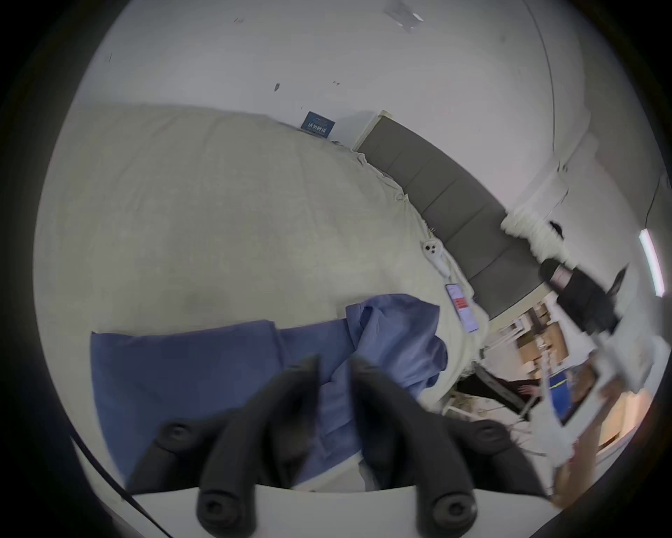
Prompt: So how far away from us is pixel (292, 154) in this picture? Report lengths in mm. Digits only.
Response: 527

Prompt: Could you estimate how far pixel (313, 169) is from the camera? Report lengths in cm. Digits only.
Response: 52.8

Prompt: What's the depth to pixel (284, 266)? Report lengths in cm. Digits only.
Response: 27.4

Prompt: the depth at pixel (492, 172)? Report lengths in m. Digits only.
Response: 1.605

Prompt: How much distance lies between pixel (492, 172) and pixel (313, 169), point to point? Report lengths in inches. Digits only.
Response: 89.1

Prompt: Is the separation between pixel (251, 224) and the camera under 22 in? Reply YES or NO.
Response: YES.

